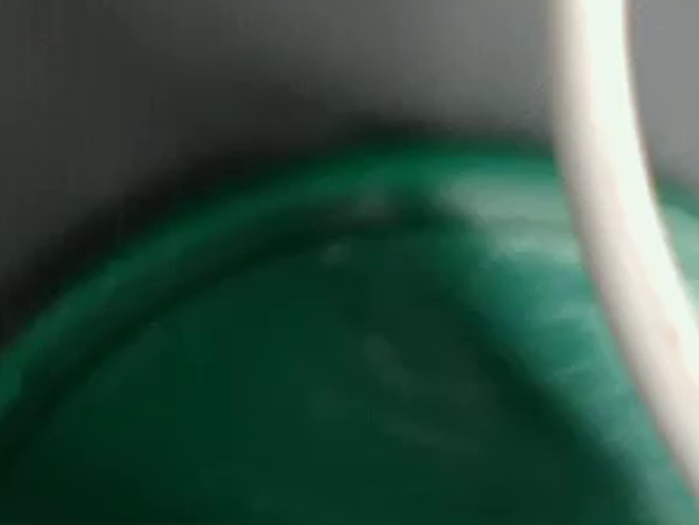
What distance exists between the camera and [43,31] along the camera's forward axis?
113 millimetres

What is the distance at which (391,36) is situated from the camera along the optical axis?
0.114 m

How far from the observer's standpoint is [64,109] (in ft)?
0.376

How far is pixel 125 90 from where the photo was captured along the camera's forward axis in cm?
11.5
